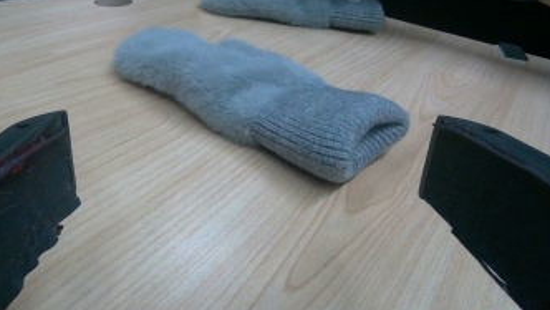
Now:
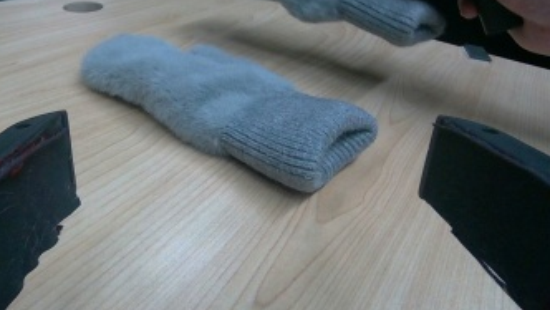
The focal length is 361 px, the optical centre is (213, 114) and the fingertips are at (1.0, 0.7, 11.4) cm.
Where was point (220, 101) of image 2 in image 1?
[251, 92]
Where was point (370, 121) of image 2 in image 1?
[401, 115]
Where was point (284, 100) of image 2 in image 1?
[314, 92]
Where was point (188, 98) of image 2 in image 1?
[219, 88]
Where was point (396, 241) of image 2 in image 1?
[428, 233]
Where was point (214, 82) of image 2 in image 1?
[245, 73]
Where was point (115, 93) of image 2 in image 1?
[147, 83]
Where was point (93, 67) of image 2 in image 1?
[126, 57]
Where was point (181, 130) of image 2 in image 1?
[212, 119]
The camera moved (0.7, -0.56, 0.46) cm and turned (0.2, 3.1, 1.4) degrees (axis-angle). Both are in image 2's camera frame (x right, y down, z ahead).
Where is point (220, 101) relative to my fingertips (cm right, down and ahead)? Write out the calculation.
Same point in image 1: (251, 92)
Lens distortion: small
With the camera's turn undone = (251, 92) rotated by (-0.2, -3.1, -1.4) degrees = (231, 93)
Disparity in x = 231 - 220 = 11 px
Pixels from centre = 231 - 213 = 18 px
Depth = (focal length * move right - pixels from centre * move ahead) / disparity = (361 * 0.7 - 18 * 0.46) / 11 = (252.7 - 8.28) / 11 = 244.42 / 11 = 22.2 cm
Right of the camera = (x - centre x) * depth / focal length = (220 - 213) * 22.2 / 361 = 0.4 cm
Down from the camera = (y - centre y) * depth / focal length = (101 - 114) * 22.2 / 361 = -0.8 cm
From the fingertips = (right, down, depth) - fingertips = (0.4, -0.8, 22.2) - (1.0, 0.7, 11.4) = (-0.6, -1.5, 10.8) cm
If I closed now, would that point be between the fingertips? no
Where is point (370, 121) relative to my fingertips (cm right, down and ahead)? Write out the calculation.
Same point in image 1: (401, 115)
Lens distortion: small
With the camera's turn undone = (401, 115) rotated by (-0.2, -3.1, -1.4) degrees = (377, 112)
Disparity in y = 112 - 121 = -9 px, too small to triangulate
Depth by eye: about 21.2 cm
Right of the camera = (x - centre x) * depth / focal length = (370 - 213) * 21.2 / 361 = 9.2 cm
Down from the camera = (y - centre y) * depth / focal length = (121 - 114) * 21.2 / 361 = 0.4 cm
From the fingertips = (right, down, depth) - fingertips = (9.2, 0.4, 21.2) - (1.0, 0.7, 11.4) = (8.2, -0.3, 9.8) cm
If I closed now, would that point be between the fingertips? no
